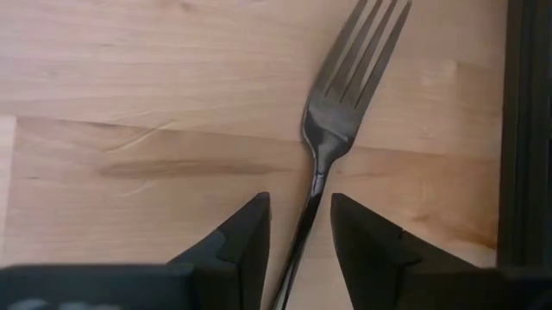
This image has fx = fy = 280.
- If your gaze crosses the photo side to side and lands on the black frame rail at (522,129) later than the fork at (332,129), which edge is it heading toward, left or right?
1) left
2) right
- 2
- Gripper yanks the black frame rail at (522,129) sideways, camera view: which way does it go, right or left?
1) left
2) right
- 1
